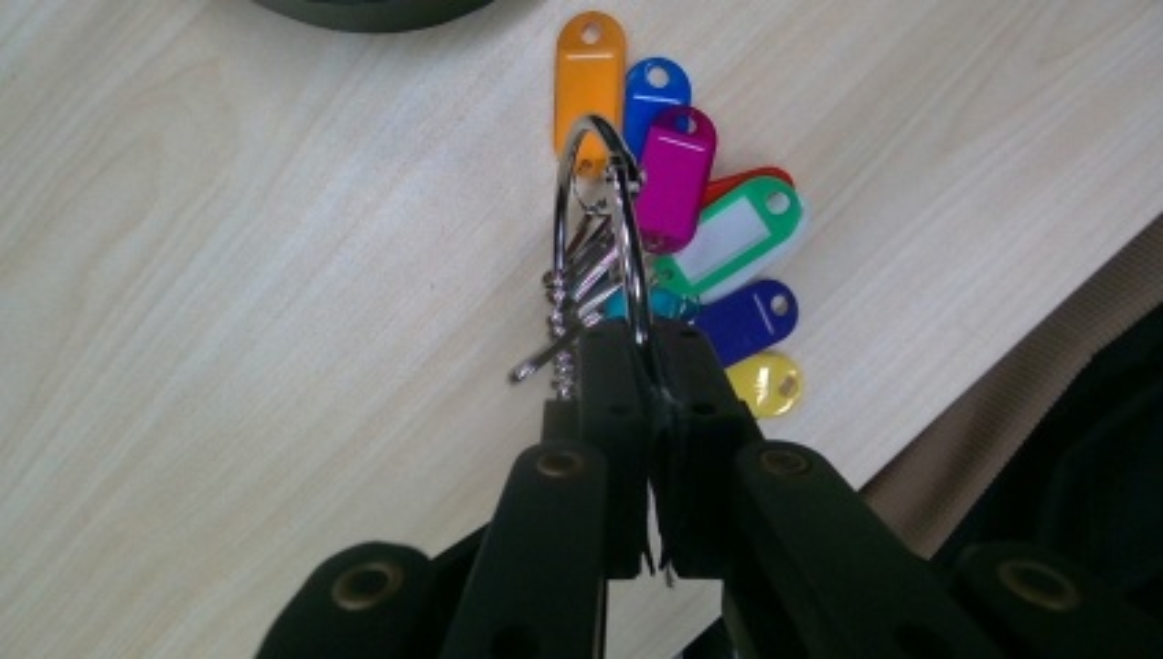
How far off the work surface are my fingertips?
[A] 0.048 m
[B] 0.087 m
[B]

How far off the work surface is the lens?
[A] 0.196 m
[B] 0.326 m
[A]

